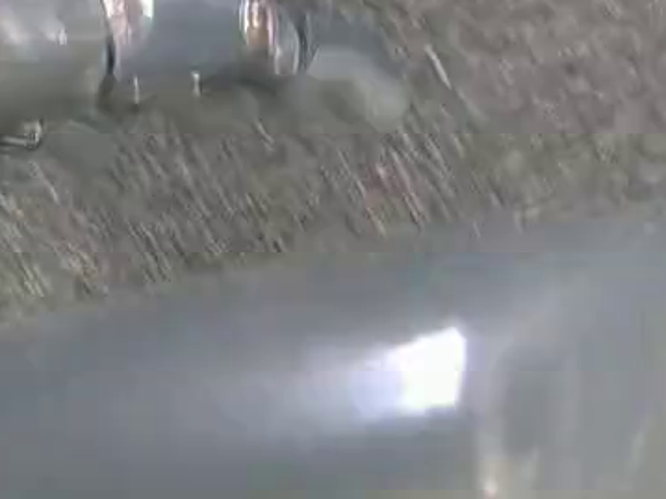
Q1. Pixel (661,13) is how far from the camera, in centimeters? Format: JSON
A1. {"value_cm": 47}

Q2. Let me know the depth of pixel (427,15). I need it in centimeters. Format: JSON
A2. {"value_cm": 49}

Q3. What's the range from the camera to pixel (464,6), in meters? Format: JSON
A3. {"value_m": 0.49}

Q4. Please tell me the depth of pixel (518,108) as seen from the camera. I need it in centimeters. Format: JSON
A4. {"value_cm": 48}

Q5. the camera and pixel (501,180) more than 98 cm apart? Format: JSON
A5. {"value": false}

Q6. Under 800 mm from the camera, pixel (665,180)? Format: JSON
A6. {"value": true}

